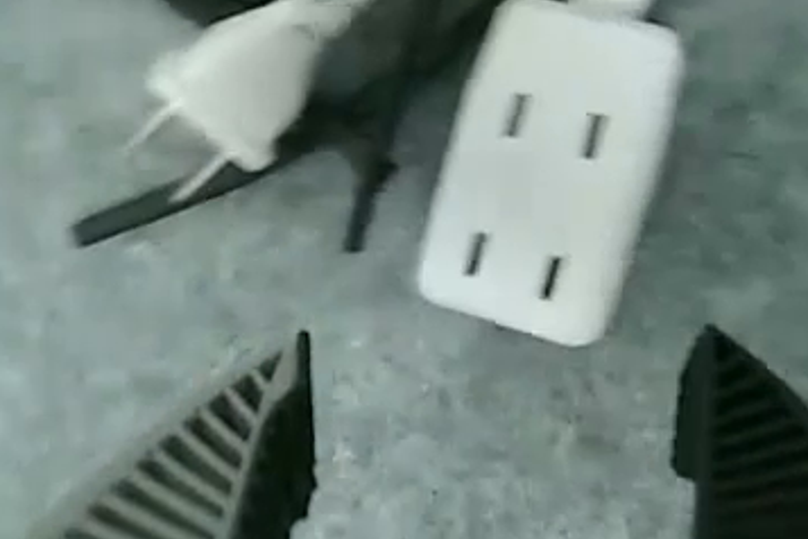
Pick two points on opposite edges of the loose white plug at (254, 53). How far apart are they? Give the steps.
True size ≈ 2.0 cm
Edge pixels: (230, 16), (296, 118)
Size in pixels = √((296 − 230)² + (118 − 16)²) = 121 px
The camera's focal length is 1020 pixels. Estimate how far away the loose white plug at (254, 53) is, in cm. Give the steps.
Distance = focal length × true size / size in pixels = 1020 × 2.0 / 121 = 16.9 cm
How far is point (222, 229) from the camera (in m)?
0.197
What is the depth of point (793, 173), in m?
0.162
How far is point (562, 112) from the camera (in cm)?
15.3
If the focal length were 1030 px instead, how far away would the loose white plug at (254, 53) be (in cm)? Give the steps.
Distance = focal length × true size / size in pixels = 1030 × 2.0 / 121 = 17.0 cm
